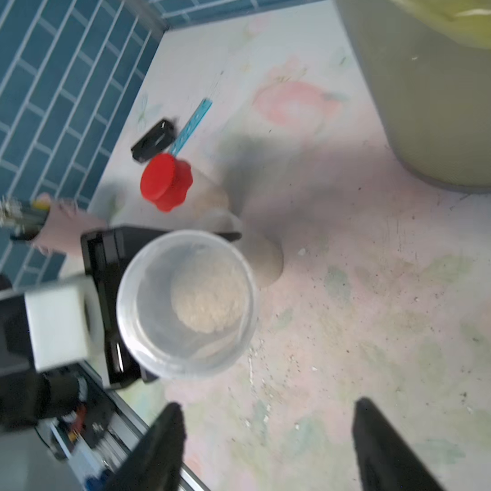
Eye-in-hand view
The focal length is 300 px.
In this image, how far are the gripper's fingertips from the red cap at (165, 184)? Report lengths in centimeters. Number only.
34.0

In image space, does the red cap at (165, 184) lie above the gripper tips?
yes

